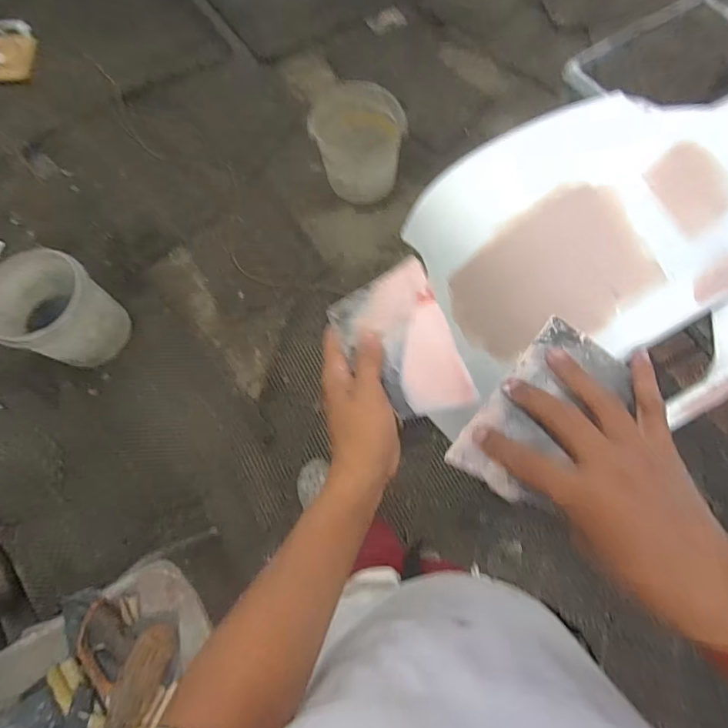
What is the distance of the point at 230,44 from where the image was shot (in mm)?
1988

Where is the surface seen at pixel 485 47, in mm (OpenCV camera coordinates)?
(559, -1454, 1989)

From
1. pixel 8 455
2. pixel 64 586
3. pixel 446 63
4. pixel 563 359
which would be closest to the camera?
pixel 563 359

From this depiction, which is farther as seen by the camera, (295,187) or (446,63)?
(446,63)

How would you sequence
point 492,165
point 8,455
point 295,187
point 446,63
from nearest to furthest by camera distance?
point 492,165
point 8,455
point 295,187
point 446,63

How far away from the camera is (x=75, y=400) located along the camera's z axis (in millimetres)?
1593

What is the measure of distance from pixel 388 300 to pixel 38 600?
59.96 inches

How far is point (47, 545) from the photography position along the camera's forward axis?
57.07 inches

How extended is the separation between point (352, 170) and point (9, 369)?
1.377 metres

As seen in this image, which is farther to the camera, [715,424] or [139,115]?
[139,115]

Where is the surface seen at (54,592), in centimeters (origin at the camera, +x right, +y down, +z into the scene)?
(-85.8, 63.5, 138.4)

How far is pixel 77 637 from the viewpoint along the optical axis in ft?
3.291

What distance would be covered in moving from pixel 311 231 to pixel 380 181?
325 millimetres

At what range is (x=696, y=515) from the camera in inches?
10.44

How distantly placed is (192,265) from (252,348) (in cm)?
39.8

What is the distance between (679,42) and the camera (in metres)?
1.604

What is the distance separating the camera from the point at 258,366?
1.630 meters

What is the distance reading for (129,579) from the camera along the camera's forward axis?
1.057 meters

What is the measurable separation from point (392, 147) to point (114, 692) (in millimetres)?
1696

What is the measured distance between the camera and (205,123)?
1.905 metres

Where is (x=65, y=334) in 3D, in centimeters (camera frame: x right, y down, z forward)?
(-88.0, -9.3, 143.2)

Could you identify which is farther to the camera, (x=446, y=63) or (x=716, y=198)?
(x=446, y=63)

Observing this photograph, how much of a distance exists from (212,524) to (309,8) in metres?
2.300
